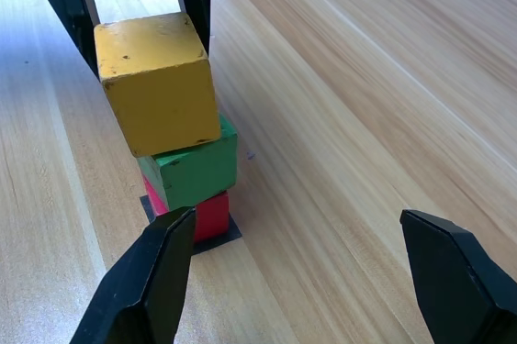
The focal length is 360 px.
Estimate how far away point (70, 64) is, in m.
0.312
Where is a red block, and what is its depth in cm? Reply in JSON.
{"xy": [211, 212], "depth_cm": 20.5}
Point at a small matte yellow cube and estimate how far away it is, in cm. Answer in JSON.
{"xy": [154, 68], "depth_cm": 12.7}
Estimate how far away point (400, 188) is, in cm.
26.5
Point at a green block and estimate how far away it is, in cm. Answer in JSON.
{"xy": [191, 175], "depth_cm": 17.2}
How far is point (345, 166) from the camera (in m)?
0.273
